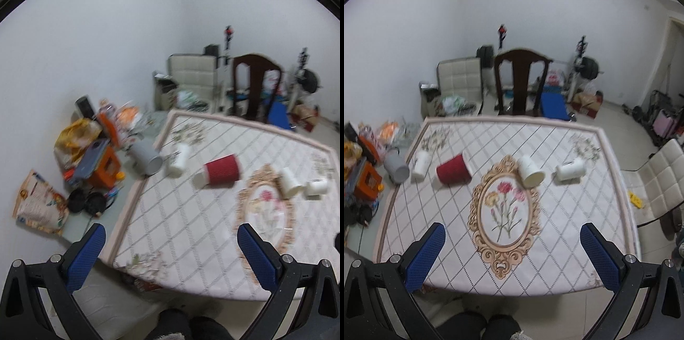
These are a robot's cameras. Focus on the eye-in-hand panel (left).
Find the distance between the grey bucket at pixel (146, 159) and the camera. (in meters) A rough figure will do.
Around 0.50 meters.
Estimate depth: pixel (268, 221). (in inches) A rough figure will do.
Estimated at 16 inches.
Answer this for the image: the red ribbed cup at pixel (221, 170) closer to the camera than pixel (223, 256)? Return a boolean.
false
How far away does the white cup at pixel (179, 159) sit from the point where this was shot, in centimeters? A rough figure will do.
51 centimeters, roughly.
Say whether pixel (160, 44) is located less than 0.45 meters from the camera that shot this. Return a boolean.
false
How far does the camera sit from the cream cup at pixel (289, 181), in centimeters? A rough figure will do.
Somewhere near 40 centimeters.
